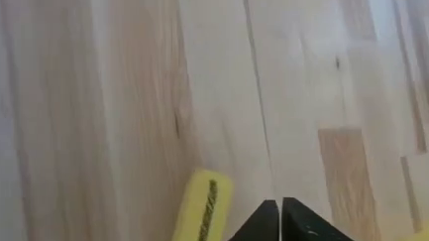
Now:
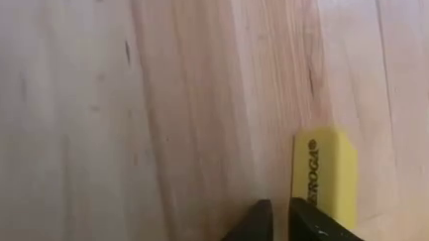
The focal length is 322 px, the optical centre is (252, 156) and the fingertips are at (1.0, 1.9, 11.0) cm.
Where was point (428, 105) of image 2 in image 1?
[317, 140]
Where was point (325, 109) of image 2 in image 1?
[194, 147]
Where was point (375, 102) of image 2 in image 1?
[251, 139]
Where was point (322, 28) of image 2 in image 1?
[191, 81]
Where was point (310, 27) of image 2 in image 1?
[178, 79]
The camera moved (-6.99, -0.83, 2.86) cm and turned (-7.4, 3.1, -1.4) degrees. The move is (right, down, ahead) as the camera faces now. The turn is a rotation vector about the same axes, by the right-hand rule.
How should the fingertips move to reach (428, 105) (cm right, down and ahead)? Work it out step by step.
In image 1: (317, 140)
Lens distortion: small
With the camera's turn undone = (317, 140) rotated by (7.4, -3.1, 1.4) degrees = (301, 100)
Disparity in x = 301 - 428 = -127 px
Pixels from centre = 301 - 252 = 49 px
Depth = (focal length * move right - pixels from centre * move ahead) / disparity = (322 * (-6.99) - 49 * 2.86) / (-127) = (-2250.78 - 140.14) / (-127) = -2390.92 / (-127) = 18.8 cm
Right of the camera = (x - centre x) * depth / focal length = (428 - 252) * 18.8 / 322 = 10.3 cm
Down from the camera = (y - centre y) * depth / focal length = (105 - 156) * 18.8 / 322 = -3.0 cm
Offset = (right, down, depth) - fingertips = (10.3, -3.0, 18.8) - (1.0, 1.9, 11.0) = (9.3, -4.9, 7.8) cm
Would the fingertips close on that exact spot? no
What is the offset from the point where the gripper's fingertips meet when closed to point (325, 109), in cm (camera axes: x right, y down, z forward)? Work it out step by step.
In image 1: (194, 147)
Lens distortion: small
With the camera's turn undone = (194, 147) rotated by (7.4, -3.1, 1.4) degrees = (176, 103)
Disparity in x = 176 - 325 = -149 px
Pixels from centre = 176 - 252 = -76 px
Depth = (focal length * move right - pixels from centre * move ahead) / disparity = (322 * (-6.99) - (-76) * 2.86) / (-149) = (-2250.78 - (-217.36)) / (-149) = -2033.42 / (-149) = 13.6 cm
Right of the camera = (x - centre x) * depth / focal length = (325 - 252) * 13.6 / 322 = 3.1 cm
Down from the camera = (y - centre y) * depth / focal length = (109 - 156) * 13.6 / 322 = -2.0 cm
Offset = (right, down, depth) - fingertips = (3.1, -2.0, 13.6) - (1.0, 1.9, 11.0) = (2.1, -3.9, 2.6) cm
Would the fingertips close on that exact spot? no
